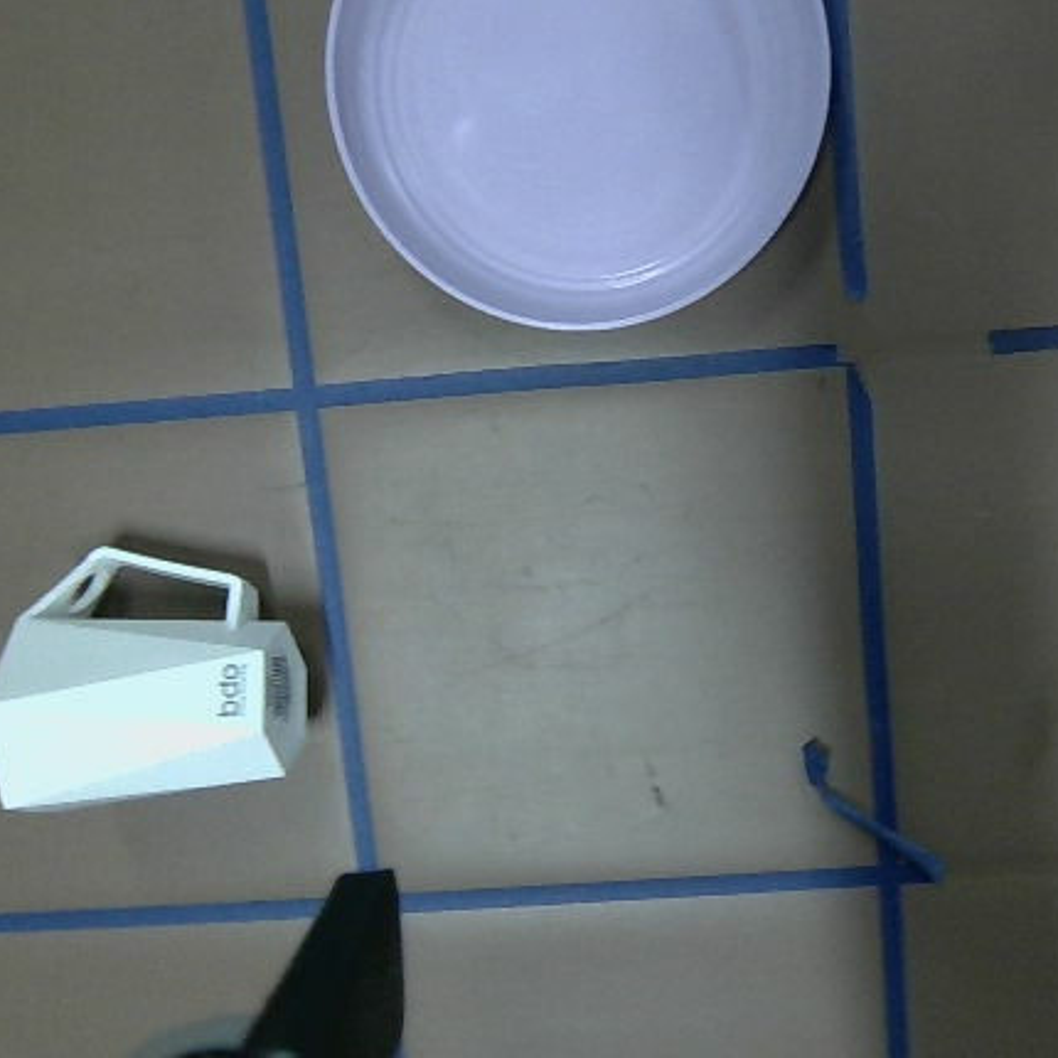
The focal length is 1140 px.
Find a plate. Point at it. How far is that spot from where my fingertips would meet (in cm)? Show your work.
Where the fingertips would meet: pixel (754, 880), depth ≈ 16.0 cm
Plate: pixel (579, 67), depth ≈ 46.5 cm
Forward = object depth - fingertip depth = 46.5 - 16.0 = 30.5 cm
Right of the fingertips ≈ -4.9 cm
Down from the fingertips ≈ -22.1 cm
Straight-line distance = √(forward² + right² + down²) = √(30.5² + (-4.9)² + (-22.1)²) = 38.0 cm
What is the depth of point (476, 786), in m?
0.522
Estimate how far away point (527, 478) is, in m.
0.498
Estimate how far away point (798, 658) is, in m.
0.506
